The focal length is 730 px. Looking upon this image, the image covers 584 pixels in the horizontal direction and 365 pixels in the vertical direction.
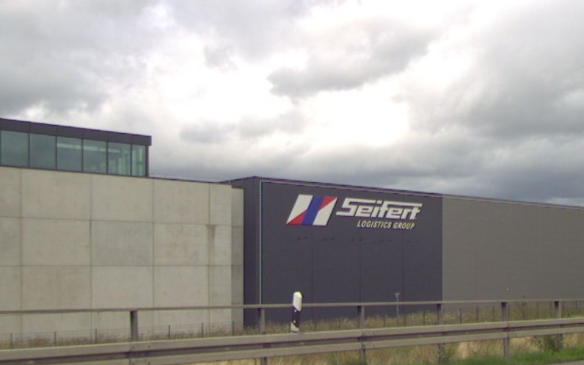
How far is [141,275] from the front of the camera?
224 ft

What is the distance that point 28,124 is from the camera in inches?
2700

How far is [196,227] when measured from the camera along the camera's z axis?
2845 inches

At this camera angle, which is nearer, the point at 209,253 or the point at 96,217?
the point at 96,217

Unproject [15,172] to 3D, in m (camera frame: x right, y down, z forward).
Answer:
(-23.39, -0.73, 61.85)

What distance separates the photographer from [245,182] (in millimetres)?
79134

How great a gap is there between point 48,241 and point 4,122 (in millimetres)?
12112

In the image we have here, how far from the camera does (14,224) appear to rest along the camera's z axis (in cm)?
6142

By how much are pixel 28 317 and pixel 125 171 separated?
15.5 meters

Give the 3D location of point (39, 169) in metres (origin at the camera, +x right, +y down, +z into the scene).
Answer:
(-21.76, -1.05, 63.11)

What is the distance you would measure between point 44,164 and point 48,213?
159 inches

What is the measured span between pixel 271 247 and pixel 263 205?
4.37m

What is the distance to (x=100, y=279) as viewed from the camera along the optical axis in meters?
65.6

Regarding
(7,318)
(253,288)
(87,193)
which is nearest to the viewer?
(7,318)

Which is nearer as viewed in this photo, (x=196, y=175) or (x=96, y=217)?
(x=96, y=217)

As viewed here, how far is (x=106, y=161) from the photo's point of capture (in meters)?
66.7

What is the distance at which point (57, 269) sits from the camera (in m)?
63.3

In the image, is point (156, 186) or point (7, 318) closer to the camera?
point (7, 318)

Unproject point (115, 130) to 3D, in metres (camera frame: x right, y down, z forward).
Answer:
(-17.70, -4.87, 73.83)

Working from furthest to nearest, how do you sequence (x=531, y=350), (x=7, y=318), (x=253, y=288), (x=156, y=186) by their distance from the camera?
(x=253, y=288) → (x=156, y=186) → (x=7, y=318) → (x=531, y=350)

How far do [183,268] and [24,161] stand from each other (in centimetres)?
1770

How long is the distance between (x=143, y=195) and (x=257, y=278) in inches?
607

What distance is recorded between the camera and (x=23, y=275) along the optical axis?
61461 millimetres
